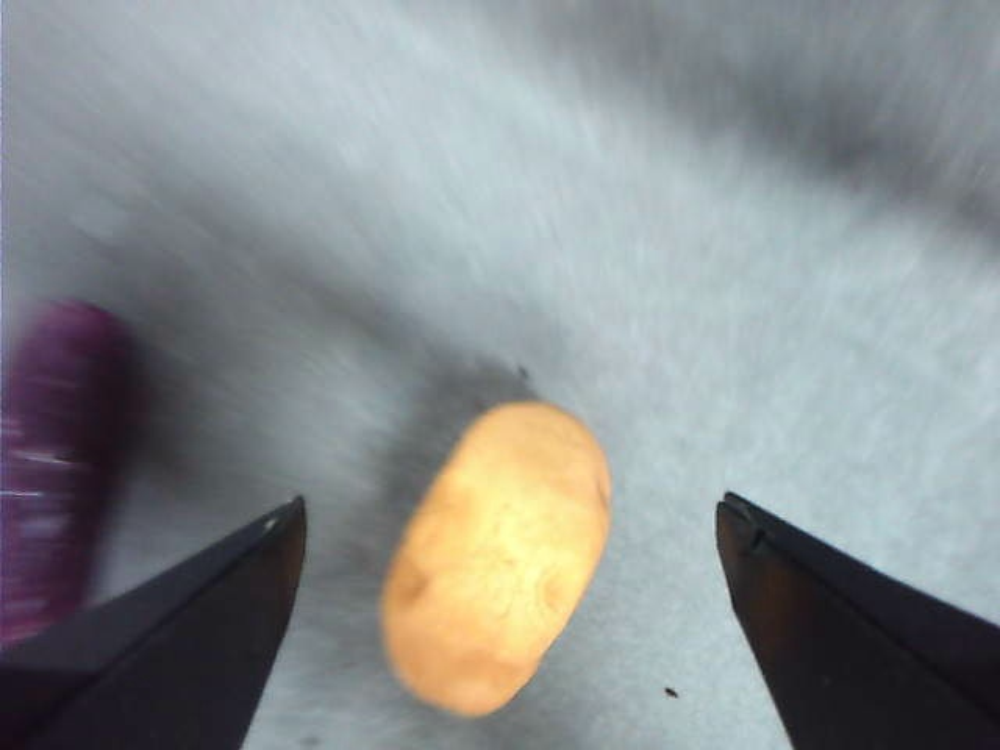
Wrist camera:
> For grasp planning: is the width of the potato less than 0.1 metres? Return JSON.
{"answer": true}
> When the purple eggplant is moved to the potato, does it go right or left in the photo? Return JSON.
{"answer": "right"}
